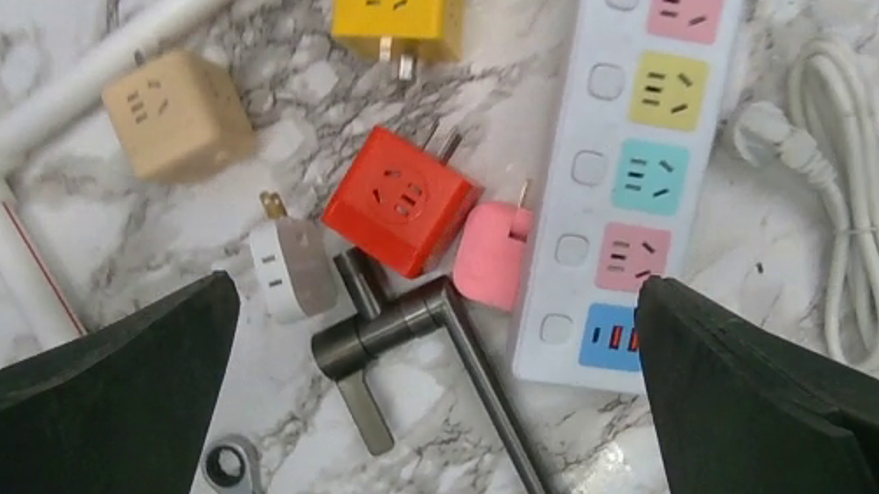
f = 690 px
If the socket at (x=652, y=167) and the beige square plug were packed in a box in reverse order from how the photo shows them, which side would the beige square plug be on, left or right?
Right

Viewing this image upside down (turned, not mirrored), which side of the socket is the beige square plug on, right or left?
Right

Discarding the one that sits higher in the picture, which of the white adapter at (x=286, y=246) or the beige square plug is kept?
The white adapter

